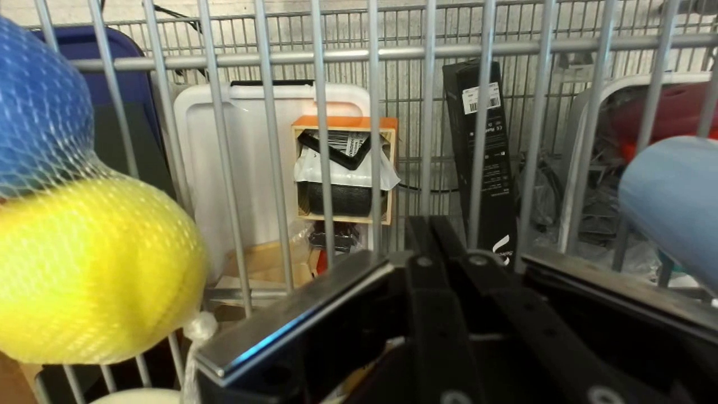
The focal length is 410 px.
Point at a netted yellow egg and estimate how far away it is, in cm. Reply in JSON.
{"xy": [103, 254], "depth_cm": 12.7}
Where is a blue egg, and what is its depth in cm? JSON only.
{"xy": [46, 102], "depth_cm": 12.5}
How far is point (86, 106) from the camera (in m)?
0.141
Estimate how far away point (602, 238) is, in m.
0.649
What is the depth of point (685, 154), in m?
0.137
